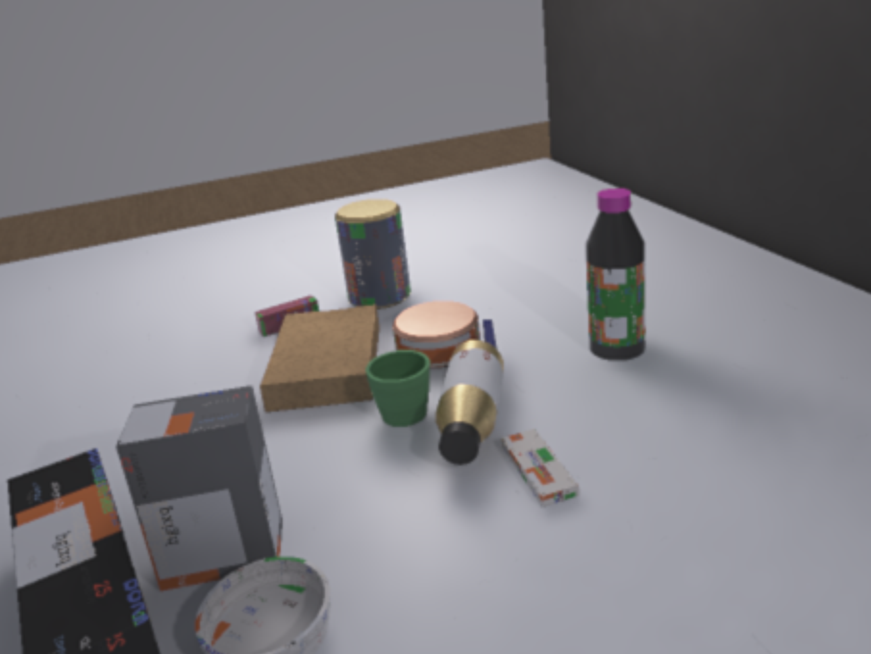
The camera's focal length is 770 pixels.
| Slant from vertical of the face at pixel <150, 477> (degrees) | 0 |
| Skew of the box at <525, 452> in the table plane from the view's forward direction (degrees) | 13 |
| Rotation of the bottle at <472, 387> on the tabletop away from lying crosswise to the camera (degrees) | 81 |
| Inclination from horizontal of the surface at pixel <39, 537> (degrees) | 0 |
